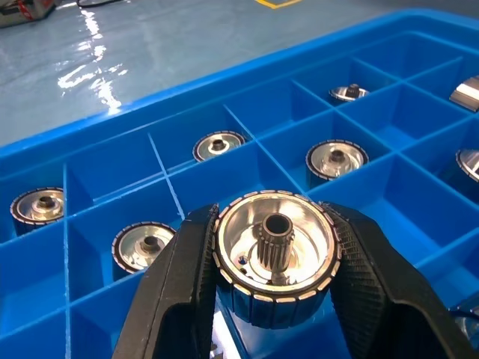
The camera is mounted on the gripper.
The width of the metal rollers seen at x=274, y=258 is 34 millimeters.
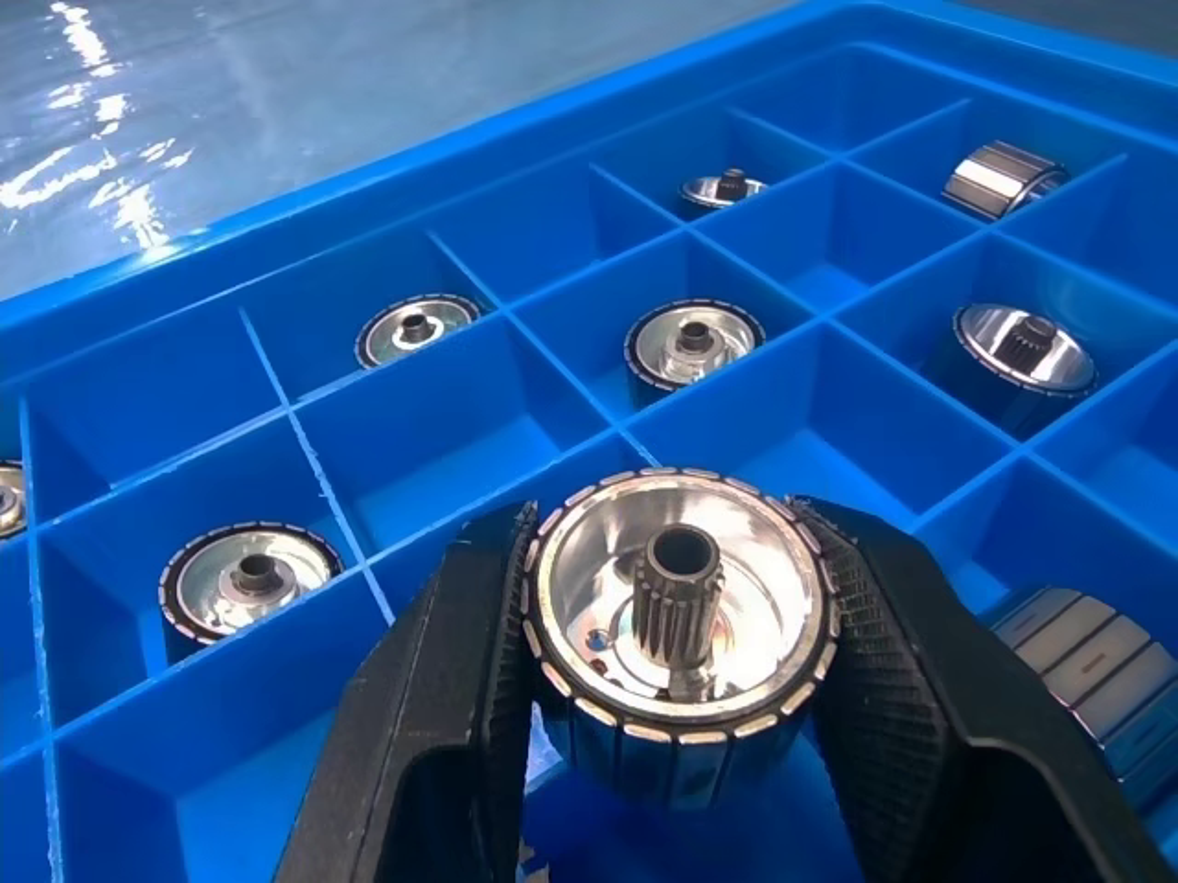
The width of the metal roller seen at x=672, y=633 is 33 millimeters.
